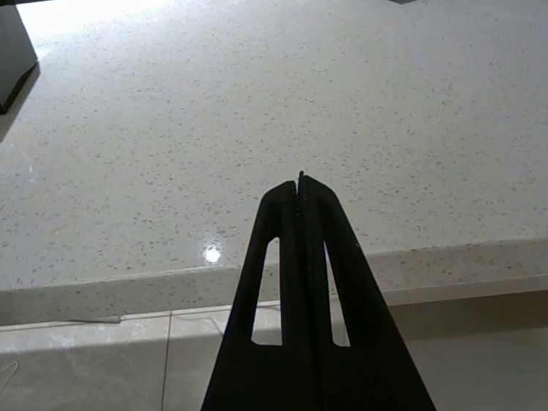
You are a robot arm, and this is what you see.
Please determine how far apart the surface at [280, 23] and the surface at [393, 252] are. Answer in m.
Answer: The surface at [393, 252] lies at a distance from the surface at [280, 23] of about 0.379 m.
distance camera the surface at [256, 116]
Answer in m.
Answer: The z-distance from the camera to the surface at [256, 116] is 0.419 m.
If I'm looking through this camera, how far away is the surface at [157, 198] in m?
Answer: Along the camera's viewing axis, the surface at [157, 198] is 0.345 m out.
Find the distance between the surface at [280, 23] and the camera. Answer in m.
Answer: The range from the camera to the surface at [280, 23] is 0.571 m.
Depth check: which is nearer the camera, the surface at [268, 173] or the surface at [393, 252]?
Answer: Comparing how far the surface at [268, 173] and the surface at [393, 252] are from the camera, the nearer is the surface at [393, 252].
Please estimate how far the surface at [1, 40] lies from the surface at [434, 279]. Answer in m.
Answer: In the real scene, the surface at [1, 40] and the surface at [434, 279] are separated by 0.464 m, point to point.
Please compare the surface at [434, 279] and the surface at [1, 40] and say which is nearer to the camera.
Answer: The surface at [434, 279] and the surface at [1, 40] differ in depth, and the closer of them is the surface at [434, 279].
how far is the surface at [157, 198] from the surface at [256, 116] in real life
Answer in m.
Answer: The vector from the surface at [256, 116] to the surface at [157, 198] has a length of 0.126 m.
